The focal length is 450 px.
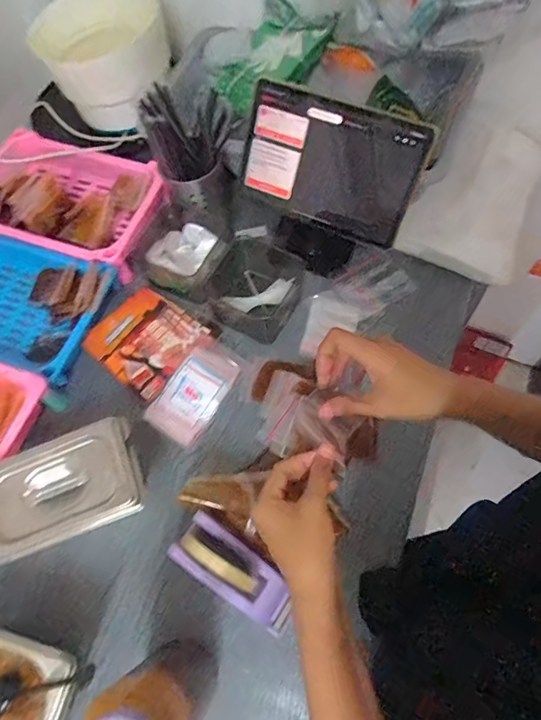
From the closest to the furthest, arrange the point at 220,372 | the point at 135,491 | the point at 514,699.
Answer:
1. the point at 514,699
2. the point at 135,491
3. the point at 220,372

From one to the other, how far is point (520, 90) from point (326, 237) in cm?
38.2

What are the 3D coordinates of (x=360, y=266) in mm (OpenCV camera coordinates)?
(141, -148, 711)

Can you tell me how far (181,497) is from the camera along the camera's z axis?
1.657 ft

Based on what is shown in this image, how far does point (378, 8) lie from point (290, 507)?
61.7 centimetres

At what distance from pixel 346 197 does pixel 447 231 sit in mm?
167

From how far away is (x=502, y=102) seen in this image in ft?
2.45

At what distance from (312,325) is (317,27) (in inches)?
18.81

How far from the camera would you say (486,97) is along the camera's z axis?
30.16 inches

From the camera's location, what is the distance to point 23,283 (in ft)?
2.39

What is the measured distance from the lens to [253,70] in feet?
2.36

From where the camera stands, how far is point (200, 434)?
60.8 cm

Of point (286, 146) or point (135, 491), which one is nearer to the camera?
point (135, 491)

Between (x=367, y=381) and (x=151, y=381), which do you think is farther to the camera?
(x=151, y=381)

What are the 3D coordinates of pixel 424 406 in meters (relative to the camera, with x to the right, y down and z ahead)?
(0.135, 0.041, 0.394)

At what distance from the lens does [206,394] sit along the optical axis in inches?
24.39

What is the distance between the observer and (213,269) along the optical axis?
2.168 feet

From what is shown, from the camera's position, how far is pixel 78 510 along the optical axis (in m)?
0.50

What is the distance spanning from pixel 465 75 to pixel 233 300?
17.94 inches

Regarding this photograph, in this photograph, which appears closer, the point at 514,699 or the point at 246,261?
the point at 514,699

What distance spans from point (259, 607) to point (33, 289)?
1.905 feet

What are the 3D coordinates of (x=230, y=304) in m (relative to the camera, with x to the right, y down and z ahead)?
(-0.059, -0.082, 0.669)

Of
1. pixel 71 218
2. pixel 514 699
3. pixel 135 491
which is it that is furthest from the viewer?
pixel 71 218
